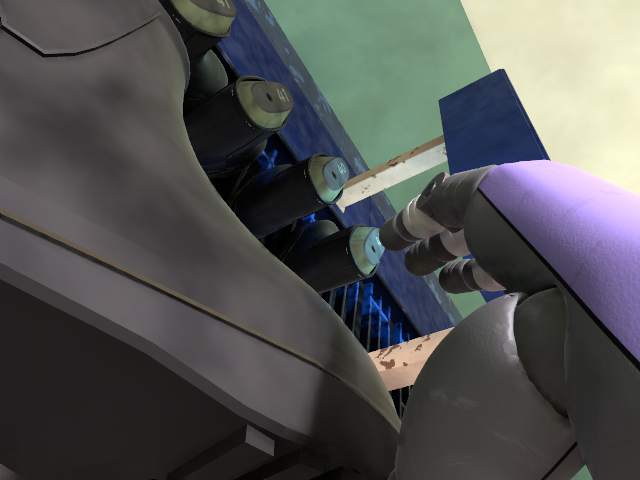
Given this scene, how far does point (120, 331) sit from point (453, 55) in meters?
1.503

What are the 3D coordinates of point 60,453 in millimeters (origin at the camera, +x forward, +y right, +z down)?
(147, -78, 64)

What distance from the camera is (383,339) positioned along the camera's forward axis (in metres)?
1.133

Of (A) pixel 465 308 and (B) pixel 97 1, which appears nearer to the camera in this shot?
(B) pixel 97 1

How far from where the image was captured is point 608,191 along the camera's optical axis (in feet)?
0.301

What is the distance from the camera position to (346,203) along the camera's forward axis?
1.051 metres

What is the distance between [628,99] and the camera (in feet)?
4.747

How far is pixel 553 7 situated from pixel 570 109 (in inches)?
12.16

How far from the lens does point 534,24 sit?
1.360 m

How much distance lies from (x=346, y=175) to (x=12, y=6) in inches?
23.64

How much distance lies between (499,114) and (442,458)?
718mm

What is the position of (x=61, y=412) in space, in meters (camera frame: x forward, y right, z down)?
(0.133, -0.070, 0.047)

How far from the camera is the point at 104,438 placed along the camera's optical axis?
5.42 inches

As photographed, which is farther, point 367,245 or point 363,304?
point 363,304

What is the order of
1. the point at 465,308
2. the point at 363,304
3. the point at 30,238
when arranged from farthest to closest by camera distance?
the point at 465,308
the point at 363,304
the point at 30,238

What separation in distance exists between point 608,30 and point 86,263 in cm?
160.3

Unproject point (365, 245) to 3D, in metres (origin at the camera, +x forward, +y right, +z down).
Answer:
(0.685, 0.063, 0.008)

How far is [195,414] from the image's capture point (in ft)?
0.407

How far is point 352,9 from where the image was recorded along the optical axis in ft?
4.580

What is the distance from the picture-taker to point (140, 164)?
148mm

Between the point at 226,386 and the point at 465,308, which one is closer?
the point at 226,386

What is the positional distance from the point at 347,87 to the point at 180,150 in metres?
1.439

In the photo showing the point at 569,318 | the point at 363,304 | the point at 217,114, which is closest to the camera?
the point at 569,318
